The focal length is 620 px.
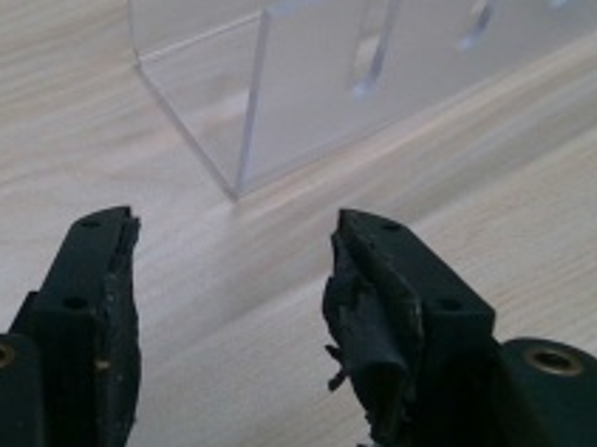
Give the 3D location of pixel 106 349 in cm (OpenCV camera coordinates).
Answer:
(-2.4, 1.6, 7.5)

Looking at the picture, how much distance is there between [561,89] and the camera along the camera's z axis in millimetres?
231

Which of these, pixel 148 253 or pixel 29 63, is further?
pixel 29 63

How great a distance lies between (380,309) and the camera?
9.2 centimetres

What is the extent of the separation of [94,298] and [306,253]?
0.108 meters

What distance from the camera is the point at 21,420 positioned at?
5.7 cm

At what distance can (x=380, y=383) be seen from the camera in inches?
3.34

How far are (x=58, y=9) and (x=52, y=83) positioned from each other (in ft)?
0.123

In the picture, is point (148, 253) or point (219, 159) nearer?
point (148, 253)

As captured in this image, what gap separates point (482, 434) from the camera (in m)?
0.080

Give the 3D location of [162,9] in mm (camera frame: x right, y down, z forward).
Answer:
(-44, -69, 193)

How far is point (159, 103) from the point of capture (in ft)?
0.654

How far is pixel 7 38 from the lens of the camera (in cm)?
20.4

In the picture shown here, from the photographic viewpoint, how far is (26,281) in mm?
158

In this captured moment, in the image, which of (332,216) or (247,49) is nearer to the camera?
(332,216)

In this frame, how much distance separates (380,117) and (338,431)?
0.096 meters

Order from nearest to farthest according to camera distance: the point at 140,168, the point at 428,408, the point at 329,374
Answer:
1. the point at 428,408
2. the point at 329,374
3. the point at 140,168

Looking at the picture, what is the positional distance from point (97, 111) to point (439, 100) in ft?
0.372

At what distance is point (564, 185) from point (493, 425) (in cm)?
14.7

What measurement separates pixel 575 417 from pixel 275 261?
115 millimetres

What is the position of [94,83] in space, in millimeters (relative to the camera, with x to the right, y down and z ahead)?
(-69, -48, 199)

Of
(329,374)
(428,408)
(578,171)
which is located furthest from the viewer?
(578,171)

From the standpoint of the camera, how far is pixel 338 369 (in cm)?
16.0
